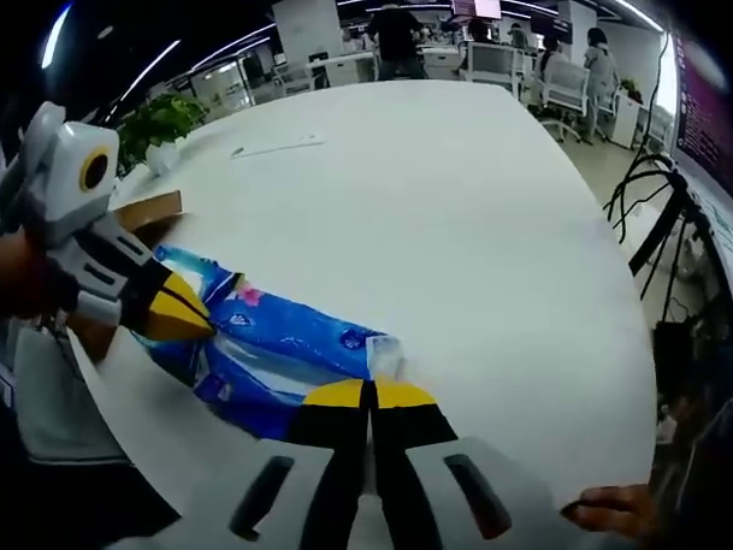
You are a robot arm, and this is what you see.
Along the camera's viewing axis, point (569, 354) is 13.9 cm out.
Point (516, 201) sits 24.5 cm from the camera.
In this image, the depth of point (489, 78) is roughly 152.8 cm.
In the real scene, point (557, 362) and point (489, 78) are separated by 244.7 cm, point to point.
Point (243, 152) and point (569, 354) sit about 67.2 cm from each other.
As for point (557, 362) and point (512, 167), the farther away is point (512, 167).
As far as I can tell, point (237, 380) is 12.5 cm from the camera.
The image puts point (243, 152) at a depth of 49.9 cm.
